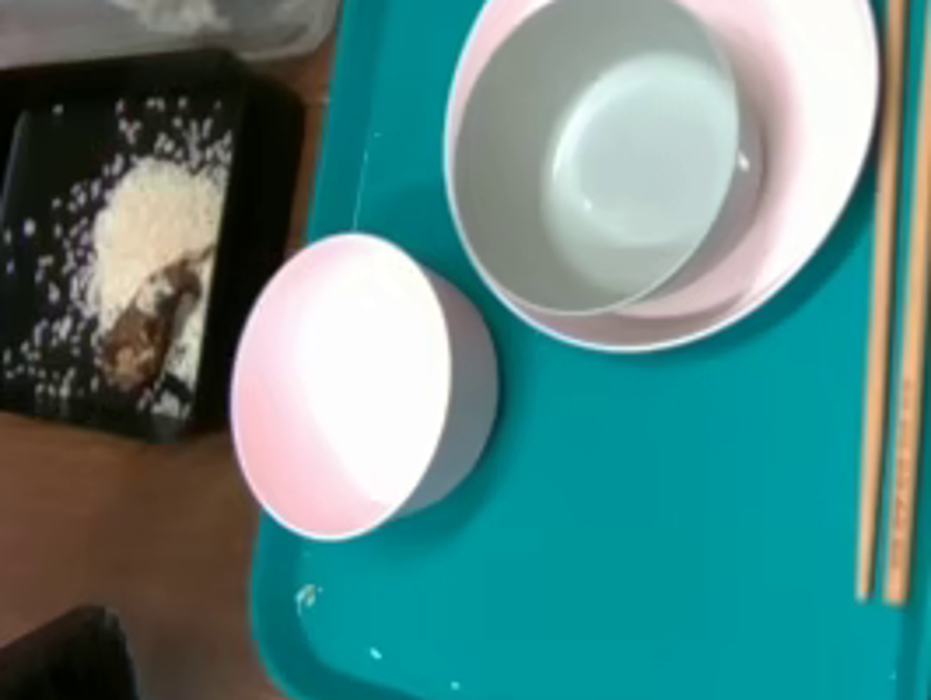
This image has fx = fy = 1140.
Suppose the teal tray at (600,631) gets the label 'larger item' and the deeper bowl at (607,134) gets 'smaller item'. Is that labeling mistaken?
No
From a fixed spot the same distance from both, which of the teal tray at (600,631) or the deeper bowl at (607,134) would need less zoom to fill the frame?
The teal tray
